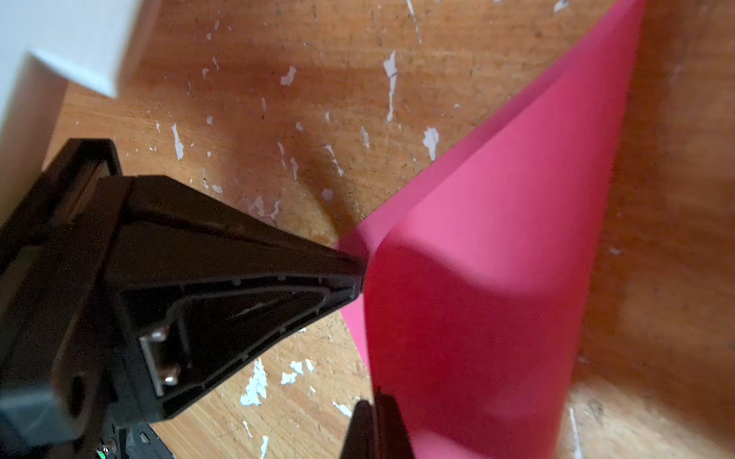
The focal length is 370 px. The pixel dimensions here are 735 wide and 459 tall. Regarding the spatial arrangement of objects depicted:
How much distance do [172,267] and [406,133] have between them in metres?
0.082

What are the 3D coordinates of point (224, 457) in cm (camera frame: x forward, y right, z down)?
(25.0, -9.2, 13.6)

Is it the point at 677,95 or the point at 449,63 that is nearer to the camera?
the point at 677,95

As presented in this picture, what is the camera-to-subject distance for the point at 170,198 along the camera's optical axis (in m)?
0.118

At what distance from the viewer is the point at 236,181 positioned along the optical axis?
0.191m

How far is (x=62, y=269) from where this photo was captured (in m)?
0.089

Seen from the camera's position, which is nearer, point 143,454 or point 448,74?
point 448,74

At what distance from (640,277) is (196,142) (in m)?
0.209

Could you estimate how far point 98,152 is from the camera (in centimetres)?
11.8

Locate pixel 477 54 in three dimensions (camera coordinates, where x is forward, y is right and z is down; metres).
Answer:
(0.108, 0.033, -0.049)

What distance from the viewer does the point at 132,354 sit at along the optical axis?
0.356ft

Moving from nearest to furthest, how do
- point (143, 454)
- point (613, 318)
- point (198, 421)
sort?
point (613, 318)
point (198, 421)
point (143, 454)

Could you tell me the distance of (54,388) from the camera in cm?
7.3

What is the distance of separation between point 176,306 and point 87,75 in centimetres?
6.0

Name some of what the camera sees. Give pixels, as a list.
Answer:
- paper (488,285)

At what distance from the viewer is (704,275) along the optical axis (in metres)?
0.086

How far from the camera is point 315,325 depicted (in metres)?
0.174

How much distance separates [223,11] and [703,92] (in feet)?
0.612
